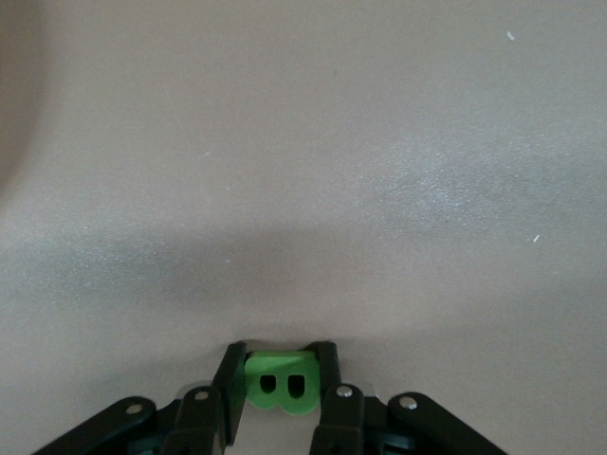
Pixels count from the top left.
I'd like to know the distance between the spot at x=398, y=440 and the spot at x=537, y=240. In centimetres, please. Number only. 10.7
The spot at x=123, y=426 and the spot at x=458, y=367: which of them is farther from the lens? spot at x=458, y=367
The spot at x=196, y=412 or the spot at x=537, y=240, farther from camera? spot at x=537, y=240
